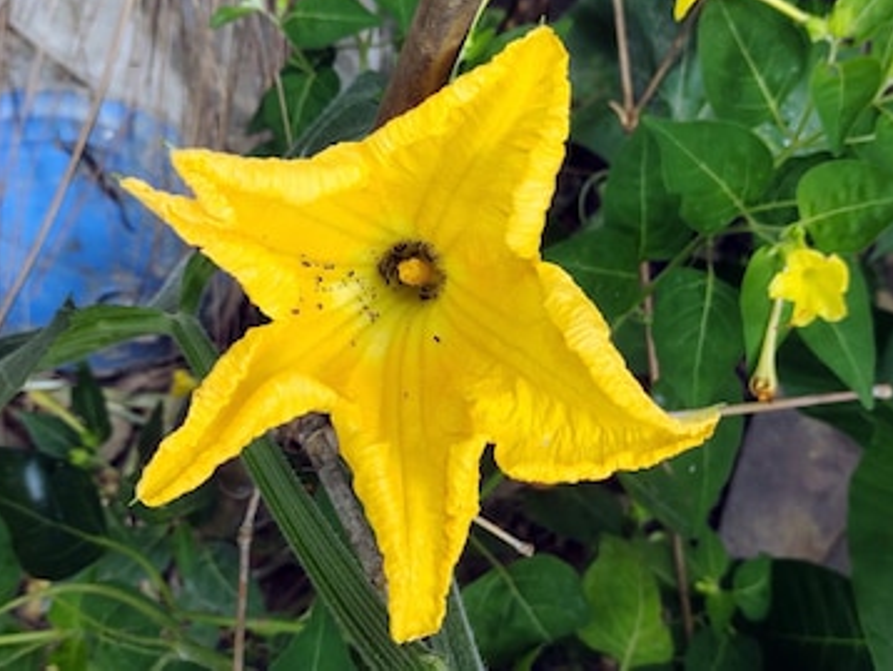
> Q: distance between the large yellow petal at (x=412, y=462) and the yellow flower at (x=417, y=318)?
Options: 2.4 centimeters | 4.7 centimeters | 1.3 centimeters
4.7 centimeters
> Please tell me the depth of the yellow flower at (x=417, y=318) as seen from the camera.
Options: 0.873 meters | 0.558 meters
0.558 meters
